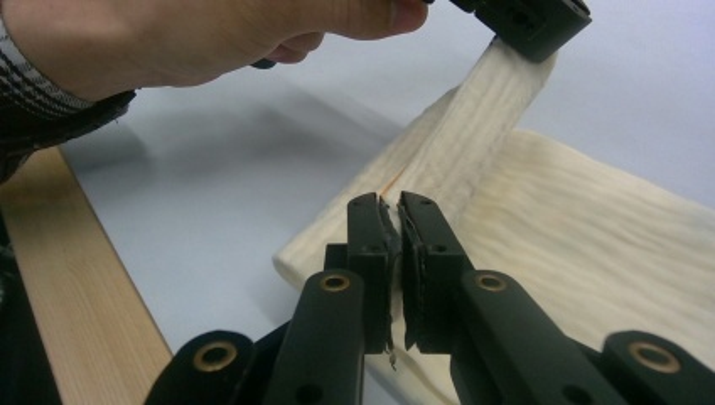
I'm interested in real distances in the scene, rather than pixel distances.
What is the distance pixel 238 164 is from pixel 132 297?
9.0 cm

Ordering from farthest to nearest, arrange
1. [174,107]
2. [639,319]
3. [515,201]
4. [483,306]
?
[174,107] → [515,201] → [639,319] → [483,306]

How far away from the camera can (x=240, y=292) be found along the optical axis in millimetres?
168

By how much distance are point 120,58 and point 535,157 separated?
0.688ft

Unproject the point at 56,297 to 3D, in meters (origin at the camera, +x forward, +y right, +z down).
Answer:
(0.178, -0.147, 0.047)

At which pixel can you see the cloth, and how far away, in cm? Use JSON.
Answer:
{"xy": [496, 108], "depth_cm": 12.6}

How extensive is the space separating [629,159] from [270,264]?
0.655ft

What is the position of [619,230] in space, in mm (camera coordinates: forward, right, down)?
(173, 125, 13)

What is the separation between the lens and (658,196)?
18.3 cm

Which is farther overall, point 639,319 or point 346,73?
point 346,73

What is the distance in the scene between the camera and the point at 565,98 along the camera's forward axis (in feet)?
0.767

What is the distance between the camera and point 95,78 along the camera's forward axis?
16.4 cm

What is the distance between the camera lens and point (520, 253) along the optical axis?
16.9 centimetres

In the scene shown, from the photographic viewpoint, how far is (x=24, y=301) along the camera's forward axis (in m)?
0.179

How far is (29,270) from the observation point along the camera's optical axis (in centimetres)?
18.9

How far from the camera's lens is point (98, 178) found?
0.221 meters

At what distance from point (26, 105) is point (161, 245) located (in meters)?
0.085

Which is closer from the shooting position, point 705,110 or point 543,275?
point 543,275
